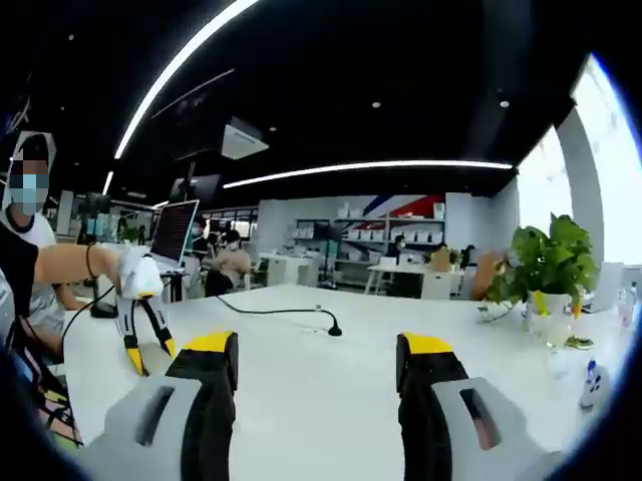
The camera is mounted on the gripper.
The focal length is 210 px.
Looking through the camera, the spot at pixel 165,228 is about 0.72 m away.
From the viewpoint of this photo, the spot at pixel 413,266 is 2.73 m away.
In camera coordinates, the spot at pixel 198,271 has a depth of 2.07 m.
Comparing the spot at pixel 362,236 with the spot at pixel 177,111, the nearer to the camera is the spot at pixel 177,111.
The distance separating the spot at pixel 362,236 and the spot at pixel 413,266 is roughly 2.29 m.
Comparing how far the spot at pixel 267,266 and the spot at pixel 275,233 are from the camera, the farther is the spot at pixel 275,233.
